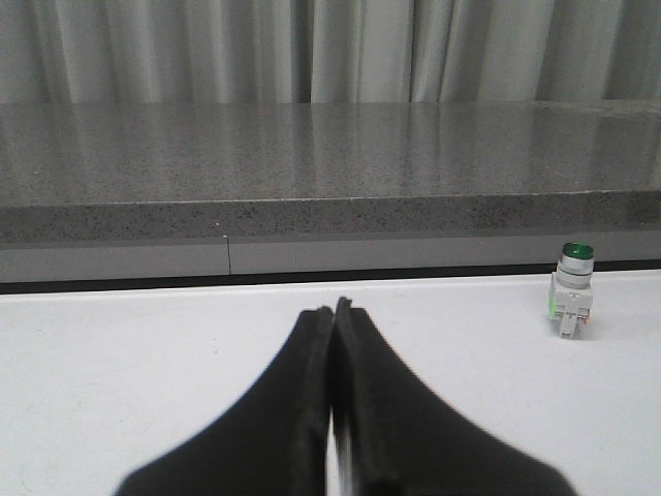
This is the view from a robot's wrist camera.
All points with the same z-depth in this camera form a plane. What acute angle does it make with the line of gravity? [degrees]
25
